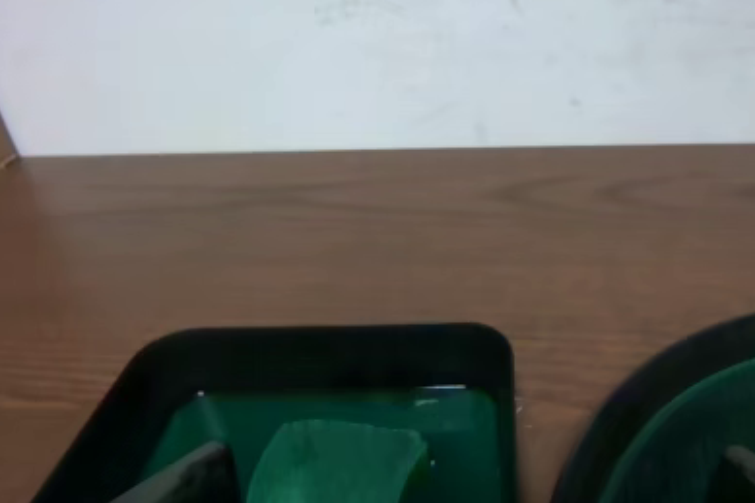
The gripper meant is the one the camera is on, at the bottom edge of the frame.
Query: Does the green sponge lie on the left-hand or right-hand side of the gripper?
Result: left
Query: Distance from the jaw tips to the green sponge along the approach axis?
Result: around 12.1 cm
